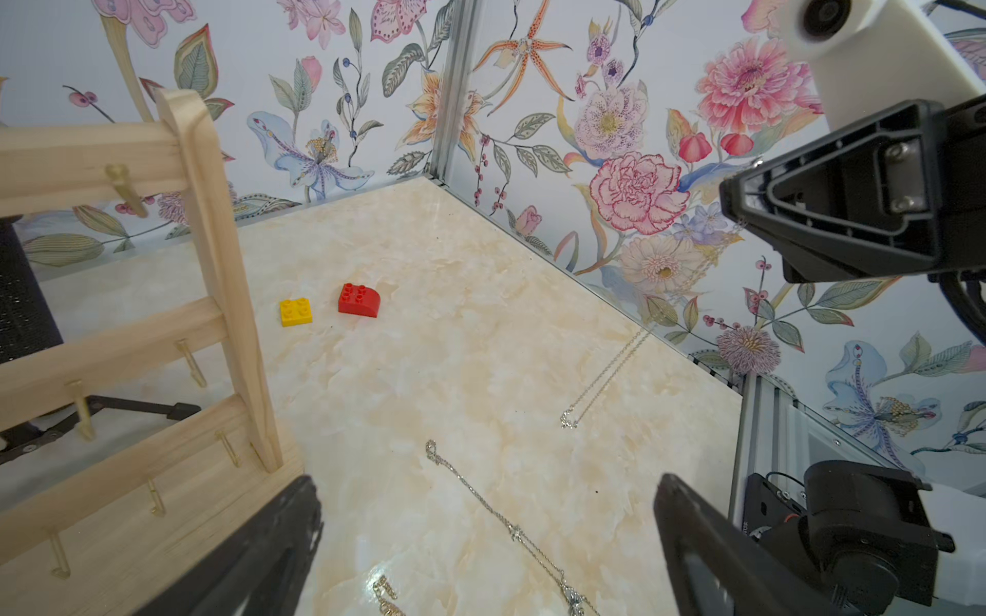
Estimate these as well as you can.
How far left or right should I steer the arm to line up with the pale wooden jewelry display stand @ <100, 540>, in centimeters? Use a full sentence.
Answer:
Compared with the fingertips, the pale wooden jewelry display stand @ <100, 540> sits off to the side by 26.7 cm left.
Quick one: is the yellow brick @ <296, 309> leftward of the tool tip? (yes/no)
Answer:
Yes
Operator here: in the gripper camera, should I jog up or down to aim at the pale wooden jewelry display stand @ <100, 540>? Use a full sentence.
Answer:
Going by the hand-eye camera, the hand must shift toward the pale wooden jewelry display stand @ <100, 540> down.
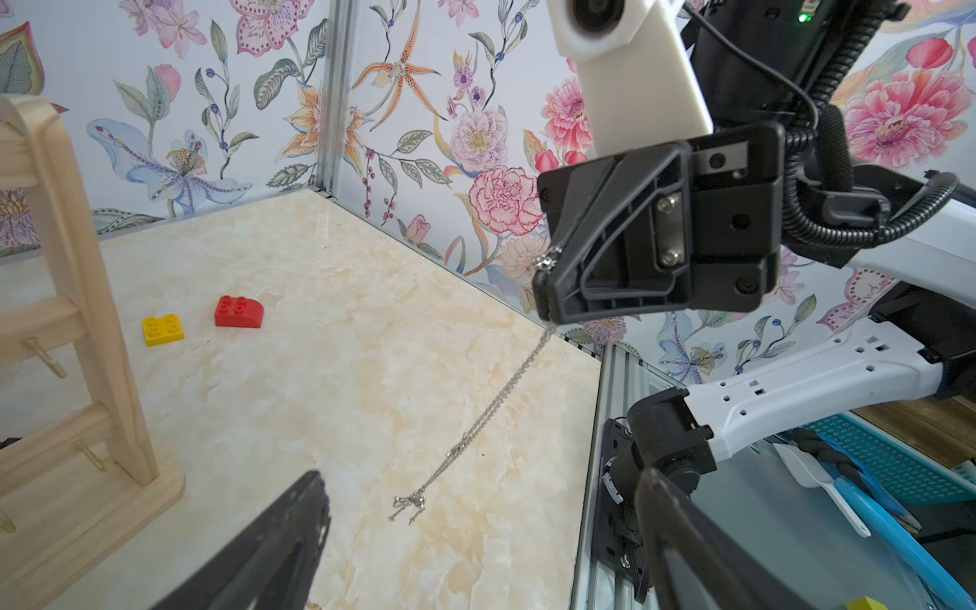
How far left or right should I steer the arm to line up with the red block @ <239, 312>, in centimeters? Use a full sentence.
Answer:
Compared with the fingertips, the red block @ <239, 312> sits off to the side by 30.3 cm left.
